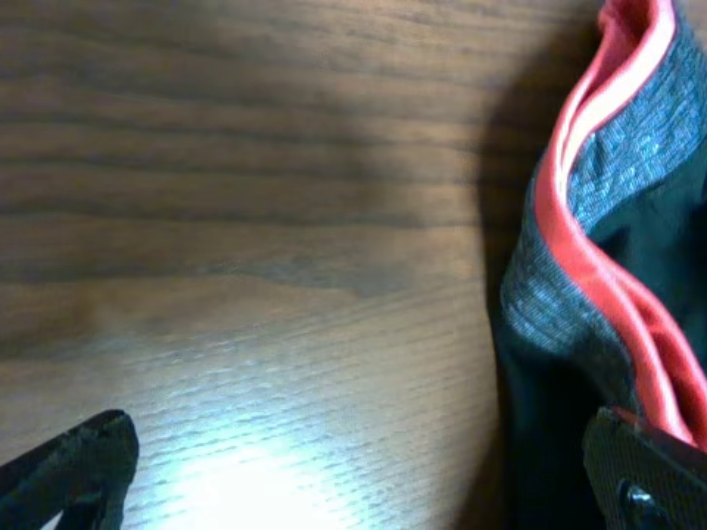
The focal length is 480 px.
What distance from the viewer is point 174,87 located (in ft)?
0.425

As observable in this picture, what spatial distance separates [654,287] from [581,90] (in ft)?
0.240

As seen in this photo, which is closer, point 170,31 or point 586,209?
point 170,31

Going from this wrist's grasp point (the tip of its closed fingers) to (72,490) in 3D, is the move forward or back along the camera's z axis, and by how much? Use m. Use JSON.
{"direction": "back", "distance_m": 0.019}

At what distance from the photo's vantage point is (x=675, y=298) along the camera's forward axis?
0.524 feet

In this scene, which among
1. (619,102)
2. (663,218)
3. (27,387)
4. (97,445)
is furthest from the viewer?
(663,218)

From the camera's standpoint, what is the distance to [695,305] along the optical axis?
15.7 cm

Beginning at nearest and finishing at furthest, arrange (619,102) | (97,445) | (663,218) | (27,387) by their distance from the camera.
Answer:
(97,445) < (27,387) < (619,102) < (663,218)

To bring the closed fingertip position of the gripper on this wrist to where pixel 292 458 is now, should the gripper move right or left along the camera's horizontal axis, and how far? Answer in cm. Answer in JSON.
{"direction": "left", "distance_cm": 2.0}

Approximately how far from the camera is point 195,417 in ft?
0.437

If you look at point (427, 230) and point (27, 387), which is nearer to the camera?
point (27, 387)

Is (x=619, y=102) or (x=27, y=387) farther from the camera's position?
(x=619, y=102)

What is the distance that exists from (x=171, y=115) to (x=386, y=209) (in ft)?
0.225

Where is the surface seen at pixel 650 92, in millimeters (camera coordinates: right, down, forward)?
(91, -53, 144)

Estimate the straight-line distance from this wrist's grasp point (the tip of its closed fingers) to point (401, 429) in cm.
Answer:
6.8

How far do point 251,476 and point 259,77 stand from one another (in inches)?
4.56

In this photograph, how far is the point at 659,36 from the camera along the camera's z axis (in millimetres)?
141

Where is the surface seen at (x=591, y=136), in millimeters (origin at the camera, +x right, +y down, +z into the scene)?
(71, -38, 141)

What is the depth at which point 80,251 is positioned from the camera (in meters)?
0.122

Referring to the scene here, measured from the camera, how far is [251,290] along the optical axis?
0.455 ft

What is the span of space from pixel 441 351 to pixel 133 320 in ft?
0.317

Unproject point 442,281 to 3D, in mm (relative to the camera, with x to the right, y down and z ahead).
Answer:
(31, 6, 163)

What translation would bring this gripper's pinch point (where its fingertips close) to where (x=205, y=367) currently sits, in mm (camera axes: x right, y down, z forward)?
(-42, -5, 39)

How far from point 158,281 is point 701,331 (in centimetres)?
16.9

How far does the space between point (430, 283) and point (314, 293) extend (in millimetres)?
41

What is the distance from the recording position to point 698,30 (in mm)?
215

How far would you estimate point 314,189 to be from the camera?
14.5 cm
